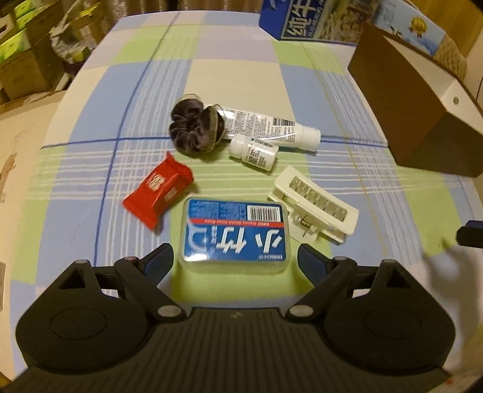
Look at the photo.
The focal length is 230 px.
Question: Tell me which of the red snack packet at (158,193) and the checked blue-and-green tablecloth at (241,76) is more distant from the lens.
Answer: I think the checked blue-and-green tablecloth.

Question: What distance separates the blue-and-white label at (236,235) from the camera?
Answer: Maybe 163mm.

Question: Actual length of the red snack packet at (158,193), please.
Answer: Looks like 63mm.

